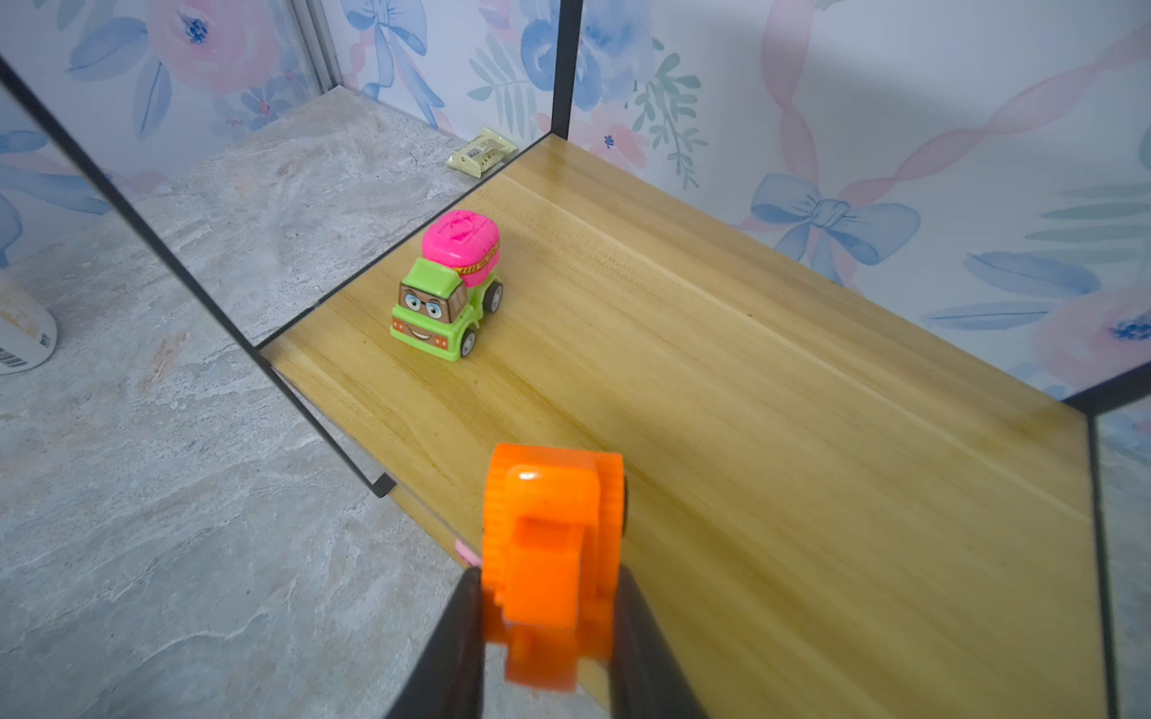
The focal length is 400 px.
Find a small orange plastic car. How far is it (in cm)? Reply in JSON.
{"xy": [553, 498], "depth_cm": 7.5}
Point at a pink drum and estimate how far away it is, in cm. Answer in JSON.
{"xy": [461, 241], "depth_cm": 14.9}
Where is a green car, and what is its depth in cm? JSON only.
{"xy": [441, 308], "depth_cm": 14.7}
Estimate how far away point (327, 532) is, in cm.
28.8
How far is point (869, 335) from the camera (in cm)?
18.9
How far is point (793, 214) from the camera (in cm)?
41.6
